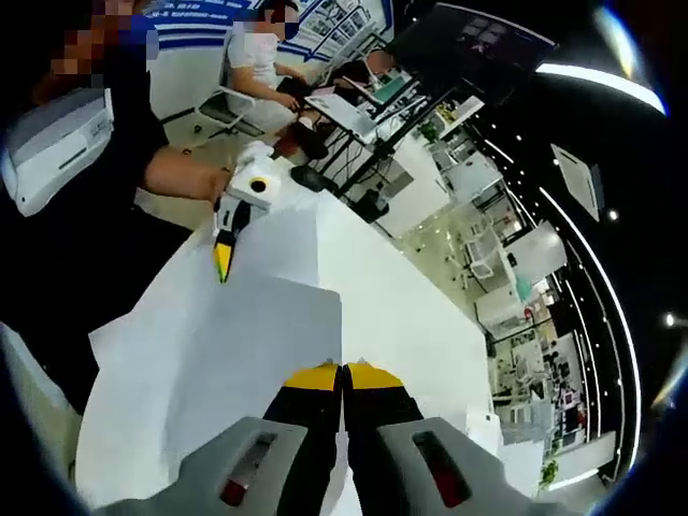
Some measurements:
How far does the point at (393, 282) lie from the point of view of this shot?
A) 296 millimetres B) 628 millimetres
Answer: B
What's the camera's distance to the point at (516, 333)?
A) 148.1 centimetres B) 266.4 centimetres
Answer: B
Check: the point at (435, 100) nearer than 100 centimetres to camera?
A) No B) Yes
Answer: B
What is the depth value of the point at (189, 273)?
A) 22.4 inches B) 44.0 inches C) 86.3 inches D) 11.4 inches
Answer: D
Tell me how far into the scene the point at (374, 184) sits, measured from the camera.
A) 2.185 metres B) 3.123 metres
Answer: A
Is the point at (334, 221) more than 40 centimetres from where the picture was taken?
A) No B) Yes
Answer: B
